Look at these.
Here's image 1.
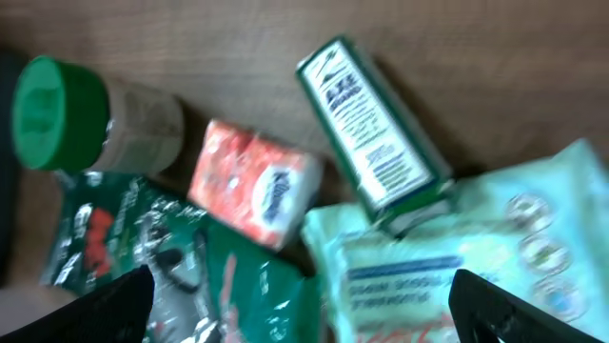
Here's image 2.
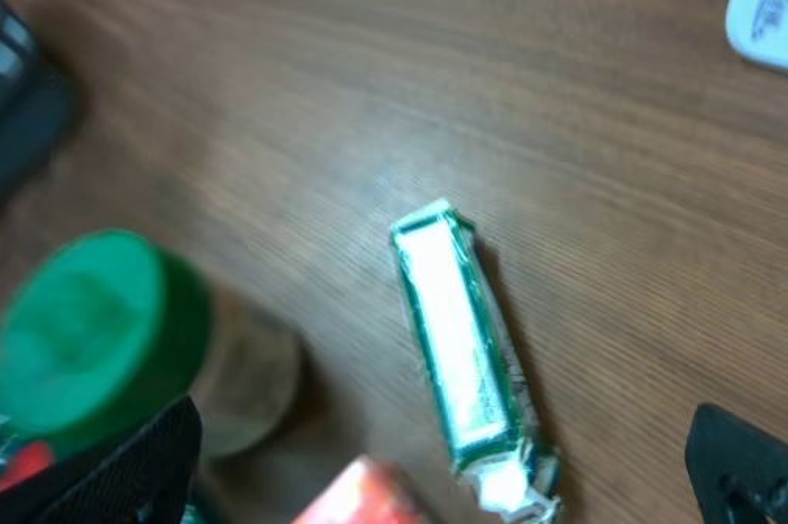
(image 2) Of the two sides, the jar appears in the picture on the left.
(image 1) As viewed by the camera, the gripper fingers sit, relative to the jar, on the right.
